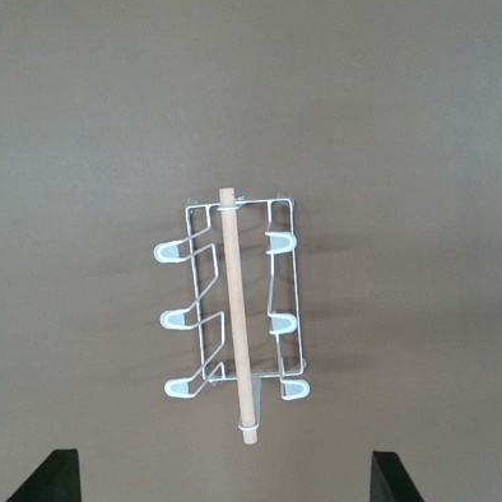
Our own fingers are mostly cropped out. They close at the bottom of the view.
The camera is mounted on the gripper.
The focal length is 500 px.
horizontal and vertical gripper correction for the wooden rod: 2 centimetres to the left, 13 centimetres up
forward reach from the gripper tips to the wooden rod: 30 centimetres
